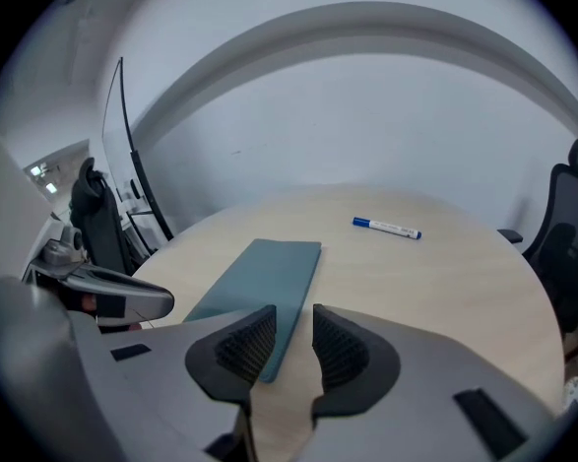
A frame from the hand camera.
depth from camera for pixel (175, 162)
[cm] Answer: 96.8 centimetres
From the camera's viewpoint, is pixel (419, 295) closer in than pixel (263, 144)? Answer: yep
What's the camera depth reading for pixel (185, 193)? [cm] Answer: 110.5 centimetres
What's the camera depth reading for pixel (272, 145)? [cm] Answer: 69.7 centimetres
